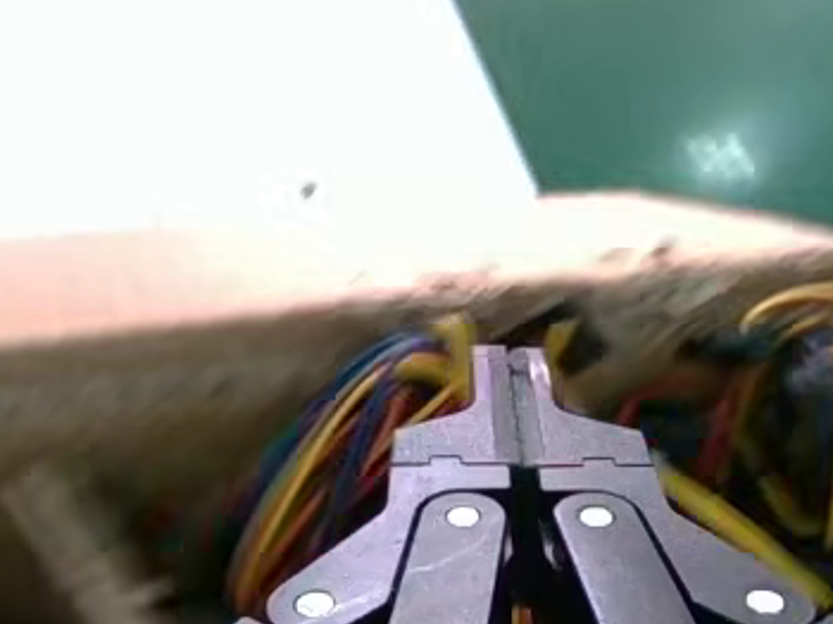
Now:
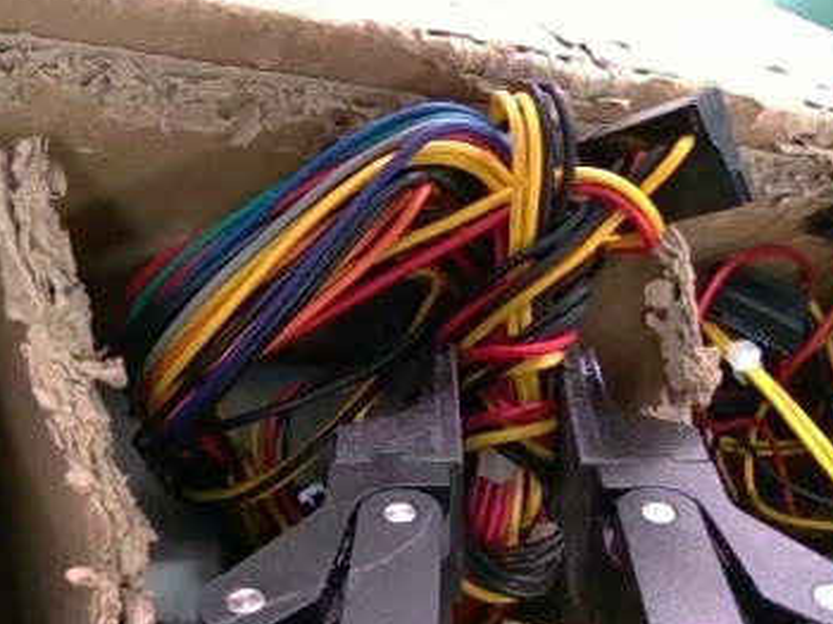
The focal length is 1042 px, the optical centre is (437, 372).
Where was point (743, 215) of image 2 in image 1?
[625, 362]
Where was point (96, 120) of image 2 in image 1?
[134, 420]
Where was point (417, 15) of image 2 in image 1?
[331, 294]
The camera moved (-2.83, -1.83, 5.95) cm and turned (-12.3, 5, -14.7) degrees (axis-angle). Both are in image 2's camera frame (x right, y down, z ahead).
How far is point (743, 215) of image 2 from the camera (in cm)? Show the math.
Same point in image 1: (625, 362)
Lens distortion: small
With the camera's turn undone = (625, 362) rotated by (12.3, -5, 14.7) degrees = (561, 176)
Shift in x = 561 − 743 = -182 px
Pixels from centre = 561 − 437 = 124 px
Depth = (focal length × move right − pixels from centre × move ahead) ÷ shift = (1042 × (-2.83) − 124 × 5.95) ÷ (-182) = (-2948.86 − 737.8) ÷ (-182) = -3686.66 ÷ (-182) = 20.3 cm
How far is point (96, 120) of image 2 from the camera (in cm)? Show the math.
Same point in image 1: (134, 420)
Lens distortion: small
With the camera's turn undone = (134, 420) rotated by (12.3, -5, 14.7) degrees = (52, 99)
Shift in x = 52 − 96 = -44 px
Pixels from centre = 52 − 437 = -385 px
Depth = (focal length × move right − pixels from centre × move ahead) ÷ shift = (1042 × (-2.83) − (-385) × 5.95) ÷ (-44) = (-2948.86 − (-2290.75)) ÷ (-44) = -658.11 ÷ (-44) = 15.0 cm
